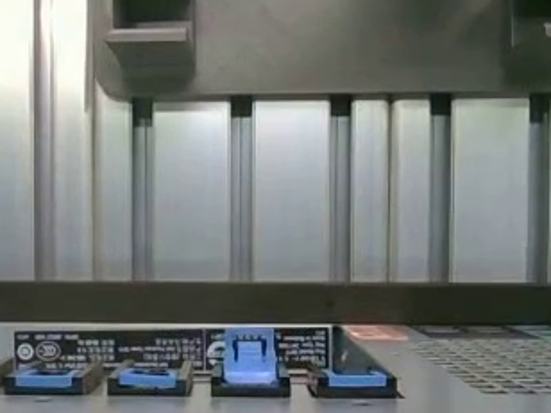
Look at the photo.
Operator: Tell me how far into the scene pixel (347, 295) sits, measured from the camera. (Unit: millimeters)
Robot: 267 millimeters
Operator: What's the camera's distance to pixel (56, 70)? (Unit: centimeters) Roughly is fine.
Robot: 28 centimeters
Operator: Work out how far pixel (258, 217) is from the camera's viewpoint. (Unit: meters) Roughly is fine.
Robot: 0.28 meters
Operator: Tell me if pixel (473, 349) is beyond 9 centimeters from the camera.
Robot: Yes
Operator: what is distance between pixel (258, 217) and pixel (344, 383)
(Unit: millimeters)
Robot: 153 millimeters
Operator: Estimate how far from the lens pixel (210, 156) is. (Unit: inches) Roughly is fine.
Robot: 11 inches
